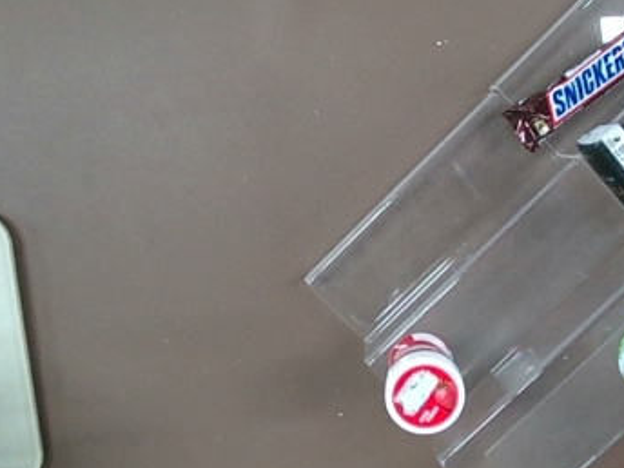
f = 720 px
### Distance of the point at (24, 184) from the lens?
65.7 cm.

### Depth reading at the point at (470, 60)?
60.1 cm.

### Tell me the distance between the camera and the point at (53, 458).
67.9 cm.

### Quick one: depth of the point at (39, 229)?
66.0 cm.

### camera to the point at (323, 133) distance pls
62.2 cm.

